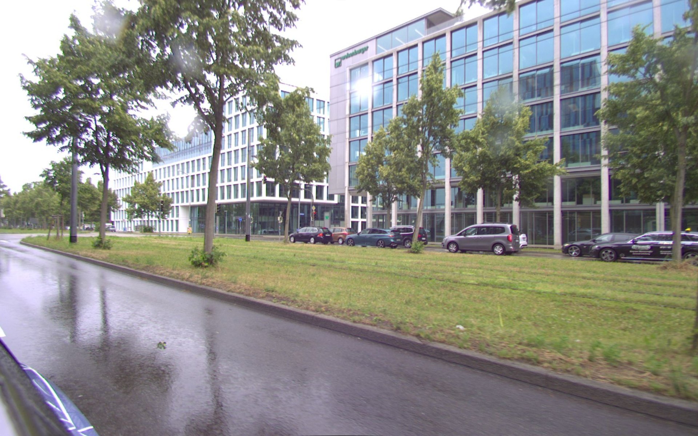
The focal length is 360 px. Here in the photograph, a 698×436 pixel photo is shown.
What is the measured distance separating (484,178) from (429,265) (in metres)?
20.1

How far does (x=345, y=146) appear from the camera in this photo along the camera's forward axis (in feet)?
174

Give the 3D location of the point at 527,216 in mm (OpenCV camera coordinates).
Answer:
(20103, -67, 39585)

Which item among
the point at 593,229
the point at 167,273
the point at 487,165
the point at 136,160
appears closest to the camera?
the point at 167,273

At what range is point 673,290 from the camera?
754 cm

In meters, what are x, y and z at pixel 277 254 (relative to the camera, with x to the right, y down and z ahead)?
(-2.94, 1.62, 16.14)

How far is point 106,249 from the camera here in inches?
652

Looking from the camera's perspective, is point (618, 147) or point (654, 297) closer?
point (654, 297)

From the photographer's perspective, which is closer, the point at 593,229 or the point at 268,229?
the point at 593,229

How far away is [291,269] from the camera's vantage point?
1088 centimetres

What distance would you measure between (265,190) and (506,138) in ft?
157

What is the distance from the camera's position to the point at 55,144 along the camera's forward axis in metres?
15.1

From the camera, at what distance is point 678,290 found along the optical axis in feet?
24.8

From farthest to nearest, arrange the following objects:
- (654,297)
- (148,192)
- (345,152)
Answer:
(148,192), (345,152), (654,297)

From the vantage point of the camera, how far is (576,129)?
33.9 metres

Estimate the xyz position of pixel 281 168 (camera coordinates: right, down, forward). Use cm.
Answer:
(-439, -335, 2586)

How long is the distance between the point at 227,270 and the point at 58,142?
37.0 ft

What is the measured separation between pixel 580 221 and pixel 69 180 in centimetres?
4219

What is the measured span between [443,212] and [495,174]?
17.2 metres

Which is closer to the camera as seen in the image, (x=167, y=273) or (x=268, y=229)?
(x=167, y=273)

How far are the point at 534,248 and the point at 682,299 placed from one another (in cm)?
2490

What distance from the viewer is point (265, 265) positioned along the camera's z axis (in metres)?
12.0

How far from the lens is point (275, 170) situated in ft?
84.2
